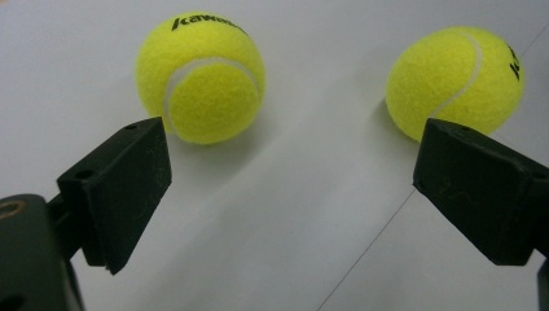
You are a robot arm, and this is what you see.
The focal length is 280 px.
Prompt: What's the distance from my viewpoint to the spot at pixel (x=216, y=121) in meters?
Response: About 0.130m

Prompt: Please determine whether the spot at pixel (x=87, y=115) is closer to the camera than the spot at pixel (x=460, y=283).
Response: No

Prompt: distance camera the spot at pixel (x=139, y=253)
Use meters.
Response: About 0.140m

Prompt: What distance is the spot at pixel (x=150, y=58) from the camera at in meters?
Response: About 0.122m

